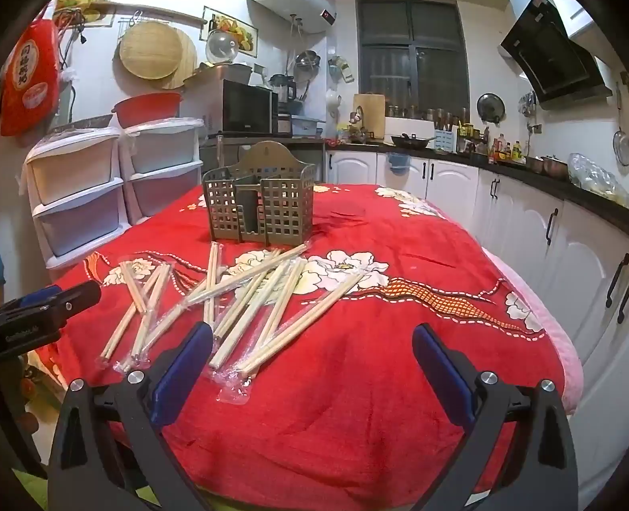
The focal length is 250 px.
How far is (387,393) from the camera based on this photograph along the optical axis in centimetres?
14.7

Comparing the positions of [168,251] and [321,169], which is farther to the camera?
[321,169]

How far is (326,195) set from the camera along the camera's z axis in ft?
2.151

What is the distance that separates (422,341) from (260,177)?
391 millimetres

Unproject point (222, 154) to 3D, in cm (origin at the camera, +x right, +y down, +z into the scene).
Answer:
(-37.9, -41.8, 90.3)

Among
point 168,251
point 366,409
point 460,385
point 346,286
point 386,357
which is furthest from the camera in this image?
point 168,251

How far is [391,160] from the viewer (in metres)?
1.686

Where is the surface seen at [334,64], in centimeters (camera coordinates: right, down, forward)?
(19.4, -184.4, 183.8)

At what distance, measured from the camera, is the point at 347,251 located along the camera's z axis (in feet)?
1.162

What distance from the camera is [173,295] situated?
0.250 m

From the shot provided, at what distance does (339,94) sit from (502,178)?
168.9 centimetres

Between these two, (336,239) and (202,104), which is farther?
(202,104)

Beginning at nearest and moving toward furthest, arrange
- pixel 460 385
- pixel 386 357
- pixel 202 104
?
1. pixel 460 385
2. pixel 386 357
3. pixel 202 104

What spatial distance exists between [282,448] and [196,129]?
3.397ft

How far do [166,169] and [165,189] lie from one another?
0.246 feet

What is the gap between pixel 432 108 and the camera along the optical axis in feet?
6.209

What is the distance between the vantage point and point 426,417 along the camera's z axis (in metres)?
0.125

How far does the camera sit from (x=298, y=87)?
189.5cm

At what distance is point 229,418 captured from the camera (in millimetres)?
127

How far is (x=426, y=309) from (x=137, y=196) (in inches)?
35.36

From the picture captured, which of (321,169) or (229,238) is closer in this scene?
(229,238)

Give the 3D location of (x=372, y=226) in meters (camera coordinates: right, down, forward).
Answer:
(0.103, -0.051, 0.427)

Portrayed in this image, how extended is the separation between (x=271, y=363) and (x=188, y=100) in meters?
1.269
